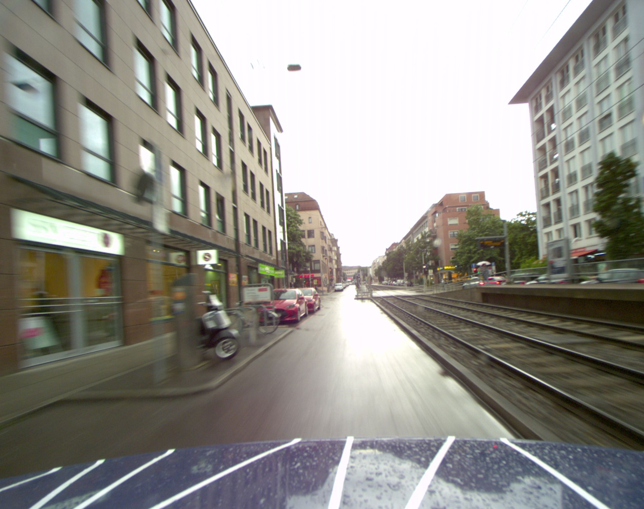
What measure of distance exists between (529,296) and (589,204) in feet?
55.9

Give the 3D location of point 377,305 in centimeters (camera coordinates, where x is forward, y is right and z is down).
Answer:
(1982, 389, 351)

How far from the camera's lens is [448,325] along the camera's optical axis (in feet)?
34.7

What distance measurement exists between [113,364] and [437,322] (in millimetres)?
10357

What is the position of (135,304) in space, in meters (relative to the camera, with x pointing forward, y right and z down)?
(9.34, -5.45, 1.54)

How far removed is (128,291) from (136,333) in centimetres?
124

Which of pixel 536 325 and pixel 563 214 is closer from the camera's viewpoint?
pixel 536 325

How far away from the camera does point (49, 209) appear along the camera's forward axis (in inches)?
286

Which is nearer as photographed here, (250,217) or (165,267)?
(165,267)

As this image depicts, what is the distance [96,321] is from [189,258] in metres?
4.22

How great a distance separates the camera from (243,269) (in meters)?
18.3

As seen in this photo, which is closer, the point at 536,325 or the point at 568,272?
the point at 536,325

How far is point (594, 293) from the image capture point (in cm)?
867

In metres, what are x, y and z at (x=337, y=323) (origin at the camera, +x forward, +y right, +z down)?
(12.65, 0.73, 3.01)

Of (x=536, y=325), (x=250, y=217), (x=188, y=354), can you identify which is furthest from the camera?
(x=250, y=217)

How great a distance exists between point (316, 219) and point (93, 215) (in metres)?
58.2

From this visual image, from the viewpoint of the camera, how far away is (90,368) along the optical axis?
6.75 meters

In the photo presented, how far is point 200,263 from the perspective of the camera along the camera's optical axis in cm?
1309

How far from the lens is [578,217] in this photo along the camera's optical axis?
24.6m

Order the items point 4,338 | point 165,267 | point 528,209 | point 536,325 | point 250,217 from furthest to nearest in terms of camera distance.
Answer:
1. point 528,209
2. point 250,217
3. point 165,267
4. point 536,325
5. point 4,338

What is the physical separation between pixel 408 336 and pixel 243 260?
40.2 feet

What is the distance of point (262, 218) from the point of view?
23090 mm

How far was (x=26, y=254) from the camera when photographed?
6.79 meters
